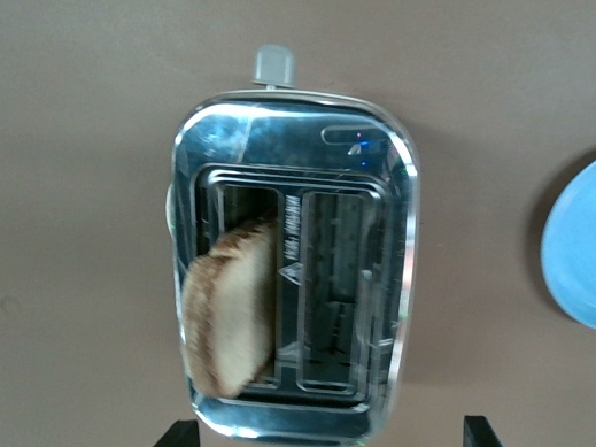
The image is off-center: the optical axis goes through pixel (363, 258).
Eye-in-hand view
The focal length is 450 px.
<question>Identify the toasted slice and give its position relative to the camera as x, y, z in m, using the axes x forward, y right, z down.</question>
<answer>0.260, -0.078, 0.031</answer>
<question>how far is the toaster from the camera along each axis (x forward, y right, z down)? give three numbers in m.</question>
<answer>0.279, -0.041, -0.002</answer>
